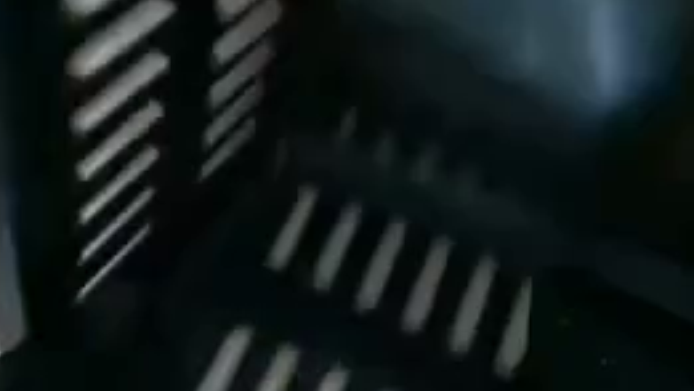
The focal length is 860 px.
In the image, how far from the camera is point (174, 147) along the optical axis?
0.108m

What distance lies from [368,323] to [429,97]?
0.118 ft

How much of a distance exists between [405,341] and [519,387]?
1.7cm

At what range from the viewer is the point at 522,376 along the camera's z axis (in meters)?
0.127

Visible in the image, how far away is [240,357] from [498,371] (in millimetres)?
37

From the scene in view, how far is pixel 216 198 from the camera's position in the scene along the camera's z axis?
0.410 feet

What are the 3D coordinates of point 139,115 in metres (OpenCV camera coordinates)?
(-0.024, -0.009, 0.099)

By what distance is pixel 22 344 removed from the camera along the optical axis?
80mm

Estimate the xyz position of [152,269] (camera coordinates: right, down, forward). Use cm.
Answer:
(-2.7, 1.0, 11.7)

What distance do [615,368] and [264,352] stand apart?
0.170 feet

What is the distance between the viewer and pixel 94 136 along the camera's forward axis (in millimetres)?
92

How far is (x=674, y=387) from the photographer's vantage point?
0.258 ft

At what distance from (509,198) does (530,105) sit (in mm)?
15

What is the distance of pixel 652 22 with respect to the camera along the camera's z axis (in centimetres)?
12.8

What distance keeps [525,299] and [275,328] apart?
0.038 m

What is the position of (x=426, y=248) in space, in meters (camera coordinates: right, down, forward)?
(0.012, 0.008, 0.134)

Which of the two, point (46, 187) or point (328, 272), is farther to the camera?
point (328, 272)

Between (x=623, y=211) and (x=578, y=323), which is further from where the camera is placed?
(x=623, y=211)

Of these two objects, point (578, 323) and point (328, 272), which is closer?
point (578, 323)

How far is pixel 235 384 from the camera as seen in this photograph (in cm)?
12.1

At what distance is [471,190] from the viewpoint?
0.449ft
